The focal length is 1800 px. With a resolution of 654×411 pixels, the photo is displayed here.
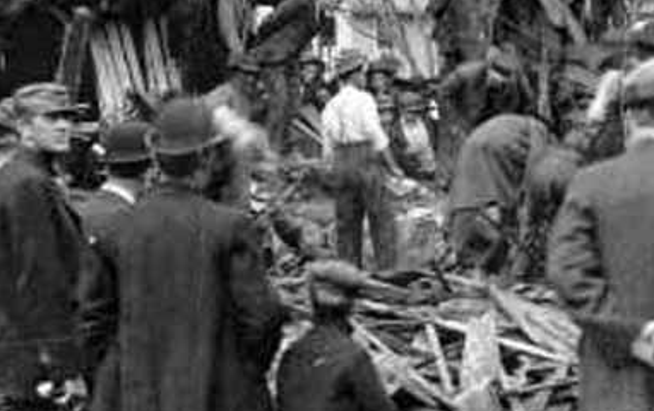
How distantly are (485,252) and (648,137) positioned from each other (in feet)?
18.6

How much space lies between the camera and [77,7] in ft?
66.0

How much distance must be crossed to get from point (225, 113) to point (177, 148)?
2.18 m

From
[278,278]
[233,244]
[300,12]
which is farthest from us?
[300,12]

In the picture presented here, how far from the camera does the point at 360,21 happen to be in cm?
4798

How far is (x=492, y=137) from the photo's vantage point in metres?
12.4

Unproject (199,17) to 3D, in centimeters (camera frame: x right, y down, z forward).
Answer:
(-148, -217, 2086)

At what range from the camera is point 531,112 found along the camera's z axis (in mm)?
13797

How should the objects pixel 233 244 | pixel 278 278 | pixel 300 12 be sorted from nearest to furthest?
pixel 233 244
pixel 278 278
pixel 300 12

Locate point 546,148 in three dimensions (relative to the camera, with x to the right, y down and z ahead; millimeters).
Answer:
(1498, -389, 12177)

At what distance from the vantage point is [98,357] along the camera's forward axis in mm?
7976

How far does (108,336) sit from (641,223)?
2.42 metres

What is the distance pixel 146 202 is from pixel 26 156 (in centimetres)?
121

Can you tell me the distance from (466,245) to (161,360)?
523 centimetres

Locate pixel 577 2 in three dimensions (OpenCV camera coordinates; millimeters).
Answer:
(2084, -1687, 14814)

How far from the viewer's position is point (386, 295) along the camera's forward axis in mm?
11650

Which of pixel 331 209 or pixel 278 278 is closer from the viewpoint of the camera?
pixel 278 278

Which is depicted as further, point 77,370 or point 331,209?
point 331,209

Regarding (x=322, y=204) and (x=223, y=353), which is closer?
(x=223, y=353)

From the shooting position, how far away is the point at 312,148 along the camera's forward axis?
21991 mm

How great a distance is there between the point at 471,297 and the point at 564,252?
450 centimetres

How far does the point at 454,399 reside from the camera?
384 inches

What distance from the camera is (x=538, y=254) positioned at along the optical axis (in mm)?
12369
